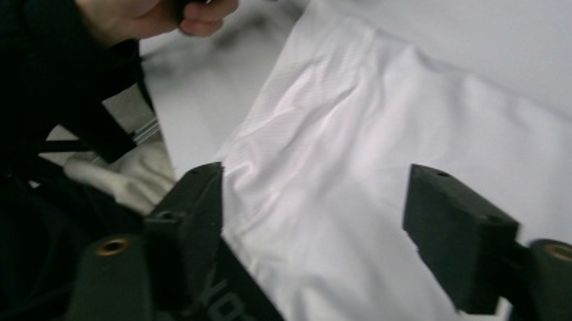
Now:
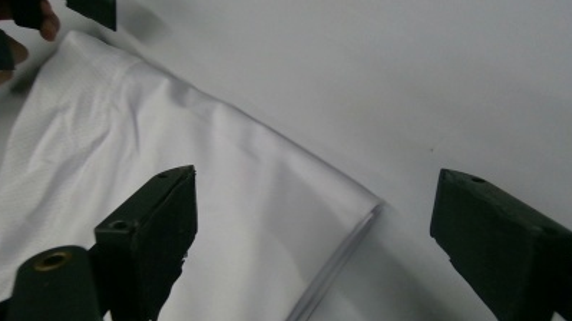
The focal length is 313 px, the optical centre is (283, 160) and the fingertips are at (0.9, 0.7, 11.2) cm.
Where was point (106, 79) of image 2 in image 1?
[358, 38]
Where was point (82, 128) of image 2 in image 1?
[331, 80]
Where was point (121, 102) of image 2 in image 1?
[371, 60]
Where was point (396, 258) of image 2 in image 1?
out of view
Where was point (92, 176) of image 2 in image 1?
[337, 125]
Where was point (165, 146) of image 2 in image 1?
[415, 105]
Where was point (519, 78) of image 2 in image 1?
out of view
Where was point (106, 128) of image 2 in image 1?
[354, 83]
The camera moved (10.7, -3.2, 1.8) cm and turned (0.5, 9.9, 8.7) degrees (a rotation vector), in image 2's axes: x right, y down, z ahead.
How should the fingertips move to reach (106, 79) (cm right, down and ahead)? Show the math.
In image 1: (358, 38)
Lens distortion: small
Corrected for the turn = (358, 38) rotated by (-0.5, -9.9, -8.7) degrees = (284, 38)
Disparity in x = 284 - 106 = 178 px
Pixels from centre = 284 - 283 = 1 px
Depth = (focal length × move right - pixels from centre × move ahead) / disparity = (313 × 10.7 - 1 × 1.8) / 178 = (3349.1 - 1.8) / 178 = 3347.3 / 178 = 18.8 cm
Right of the camera = (x - centre x) × depth / focal length = (106 - 283) × 18.8 / 313 = -10.6 cm
Down from the camera = (y - centre y) × depth / focal length = (79 - 160) × 18.8 / 313 = -4.9 cm
From the fingertips = (right, down, depth) - fingertips = (-10.6, -4.9, 18.8) - (0.9, 0.7, 11.2) = (-11.5, -5.6, 7.6) cm
Is that point where the fingertips would close? no
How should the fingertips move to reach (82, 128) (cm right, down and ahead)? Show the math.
In image 1: (331, 80)
Lens distortion: small
Corrected for the turn = (331, 80) rotated by (-0.5, -9.9, -8.7) degrees = (264, 81)
Disparity in x = 264 - 82 = 182 px
Pixels from centre = 264 - 283 = -19 px
Depth = (focal length × move right - pixels from centre × move ahead) / disparity = (313 × 10.7 - (-19) × 1.8) / 182 = (3349.1 - (-34.2)) / 182 = 3383.3 / 182 = 18.6 cm
Right of the camera ≈ -12.1 cm
Down from the camera ≈ -1.9 cm
From the fingertips = (right, down, depth) - fingertips = (-12.1, -1.9, 18.6) - (0.9, 0.7, 11.2) = (-13.0, -2.6, 7.4) cm
Is that point where the fingertips would close? no
